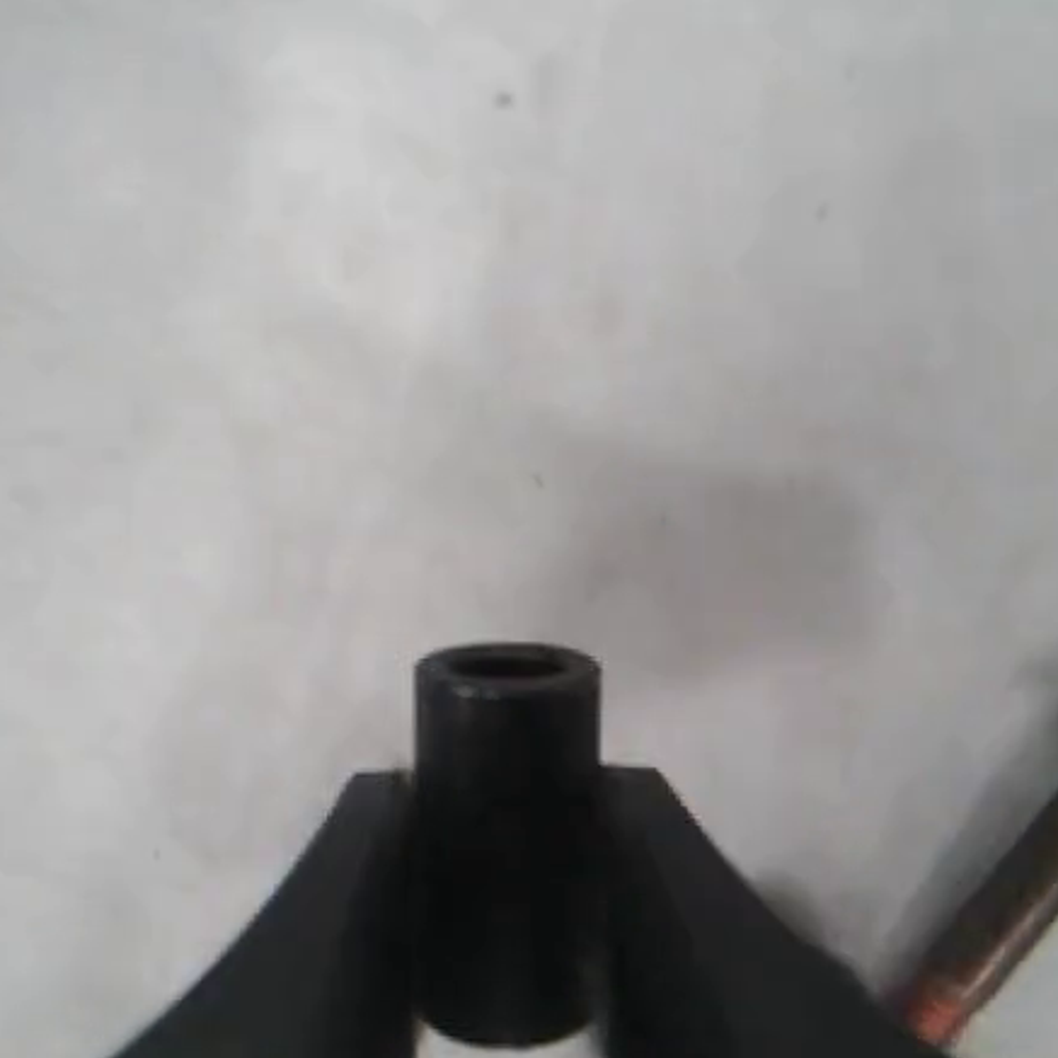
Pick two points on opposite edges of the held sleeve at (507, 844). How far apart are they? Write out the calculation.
Real size ≈ 3.8 cm
Edge pixels: (507, 645), (507, 1047)
Size in the image = 1047 - 645 = 402 px
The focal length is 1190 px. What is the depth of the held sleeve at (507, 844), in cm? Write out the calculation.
Distance from the camera = focal length * real size / size in the image = 1190 * 3.8 / 402 = 11.2 cm
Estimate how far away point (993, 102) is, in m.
0.218
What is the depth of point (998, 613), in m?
0.212
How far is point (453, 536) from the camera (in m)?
0.206
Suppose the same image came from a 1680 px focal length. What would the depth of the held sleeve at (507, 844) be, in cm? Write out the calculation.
Distance from the camera = focal length * real size / size in the image = 1680 * 3.8 / 402 = 15.9 cm
